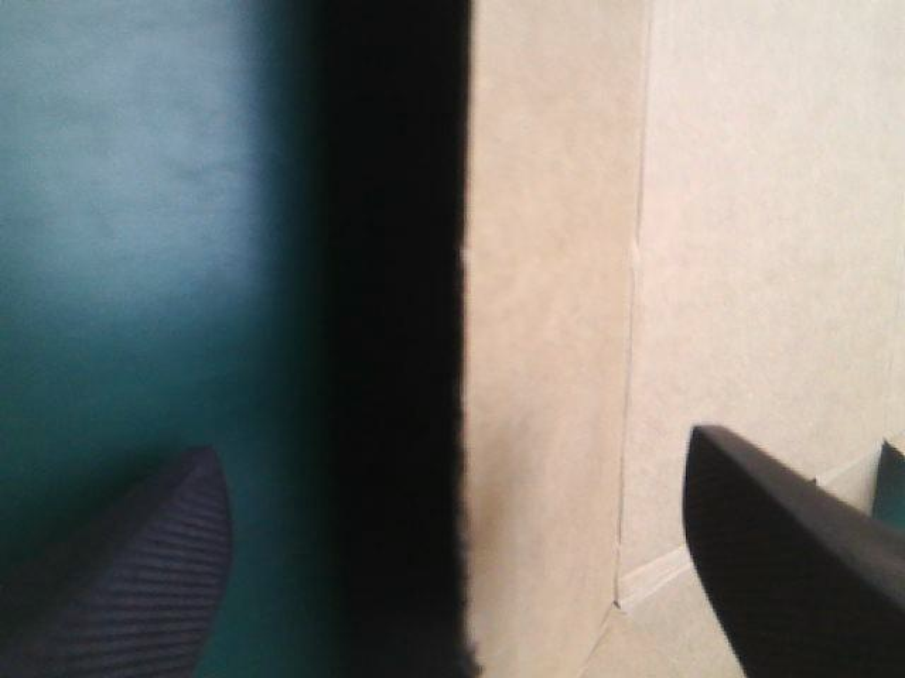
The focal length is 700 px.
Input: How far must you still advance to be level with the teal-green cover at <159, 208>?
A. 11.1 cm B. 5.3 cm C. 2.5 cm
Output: C. 2.5 cm
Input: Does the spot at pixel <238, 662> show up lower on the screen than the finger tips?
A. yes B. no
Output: A. yes
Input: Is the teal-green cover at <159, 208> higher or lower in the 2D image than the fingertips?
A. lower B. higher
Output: B. higher
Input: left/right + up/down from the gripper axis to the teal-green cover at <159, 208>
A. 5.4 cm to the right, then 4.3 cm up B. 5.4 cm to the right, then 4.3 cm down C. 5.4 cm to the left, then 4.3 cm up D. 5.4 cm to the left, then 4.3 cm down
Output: C. 5.4 cm to the left, then 4.3 cm up
